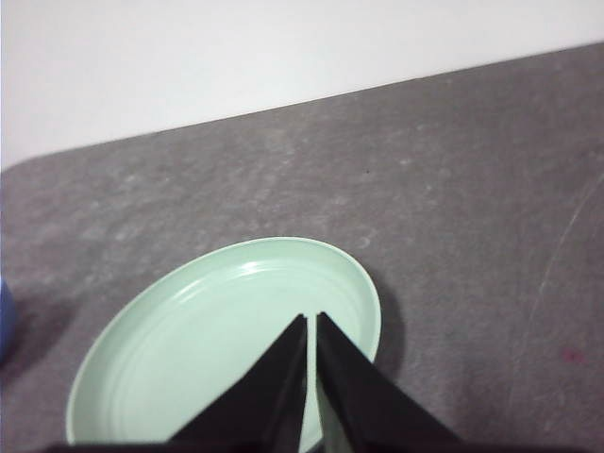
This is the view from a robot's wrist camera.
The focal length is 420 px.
wrist-cam vertical offset from the gripper's centerline to the plate near (198, 349): 12 cm down.
L/R offset from the gripper to the plate near (198, 349): 8 cm left.
end effector lateral offset to the bowl near (5, 316): 25 cm left.
depth reading for the bowl near (5, 316): 35 cm.
fingertips to the plate near (198, 349) along approach axis: 15 cm.
